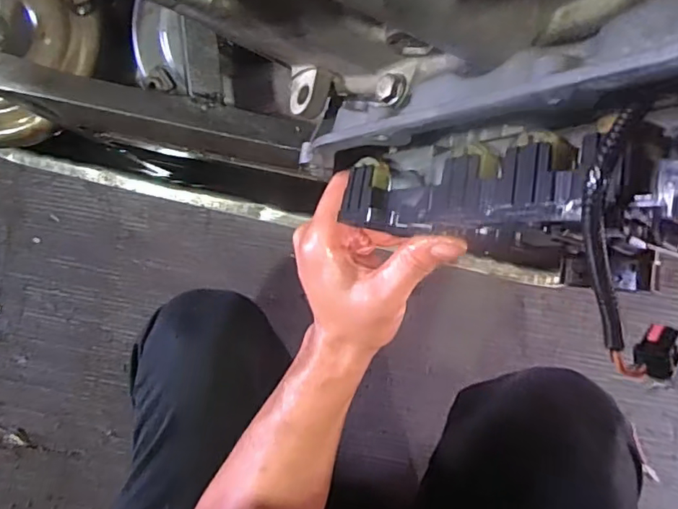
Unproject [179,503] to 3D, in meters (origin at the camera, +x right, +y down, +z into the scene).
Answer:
(-0.140, 0.214, 0.471)

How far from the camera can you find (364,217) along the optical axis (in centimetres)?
28.7

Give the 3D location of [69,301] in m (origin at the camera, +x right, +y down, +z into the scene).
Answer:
(-0.420, 0.073, 0.795)

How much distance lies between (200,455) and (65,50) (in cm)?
45.5

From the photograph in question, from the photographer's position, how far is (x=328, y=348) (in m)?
0.362

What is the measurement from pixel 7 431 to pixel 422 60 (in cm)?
86.5

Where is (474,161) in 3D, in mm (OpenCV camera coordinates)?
(59, -43, 249)

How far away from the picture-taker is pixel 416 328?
0.812m

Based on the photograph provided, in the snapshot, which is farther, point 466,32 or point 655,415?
point 655,415

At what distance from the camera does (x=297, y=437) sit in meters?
0.389

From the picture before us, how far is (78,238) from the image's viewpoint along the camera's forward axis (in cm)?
78.4

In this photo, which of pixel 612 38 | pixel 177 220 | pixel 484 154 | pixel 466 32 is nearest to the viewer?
pixel 612 38

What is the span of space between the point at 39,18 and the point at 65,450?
648mm

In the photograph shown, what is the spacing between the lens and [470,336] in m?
0.814

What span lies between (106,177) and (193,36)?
0.310 metres

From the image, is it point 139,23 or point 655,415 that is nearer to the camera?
point 139,23

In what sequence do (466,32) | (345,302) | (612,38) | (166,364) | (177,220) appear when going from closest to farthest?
1. (612,38)
2. (466,32)
3. (345,302)
4. (166,364)
5. (177,220)

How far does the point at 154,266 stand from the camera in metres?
0.799

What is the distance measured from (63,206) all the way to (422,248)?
66.8 cm

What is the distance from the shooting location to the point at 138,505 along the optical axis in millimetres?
467

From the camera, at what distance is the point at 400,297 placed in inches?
12.46

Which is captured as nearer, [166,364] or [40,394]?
[166,364]

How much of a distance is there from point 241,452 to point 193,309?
0.123 metres
